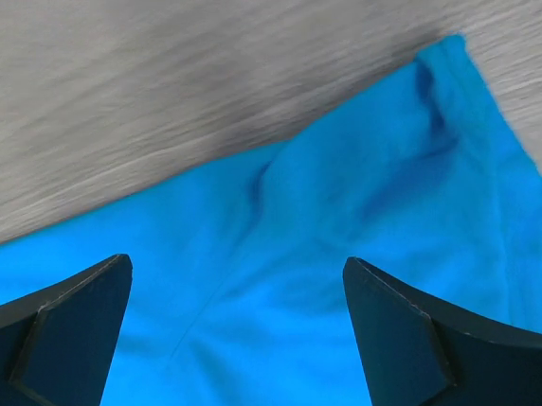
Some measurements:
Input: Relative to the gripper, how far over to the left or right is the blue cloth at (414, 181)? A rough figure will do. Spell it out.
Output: Eighty-two millimetres to the right.
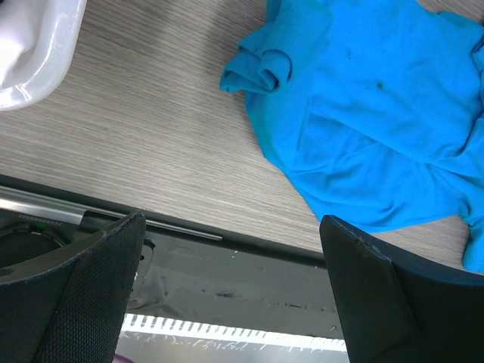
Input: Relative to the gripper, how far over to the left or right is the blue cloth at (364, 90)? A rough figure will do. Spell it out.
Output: One hundred nineteen millimetres to the right.
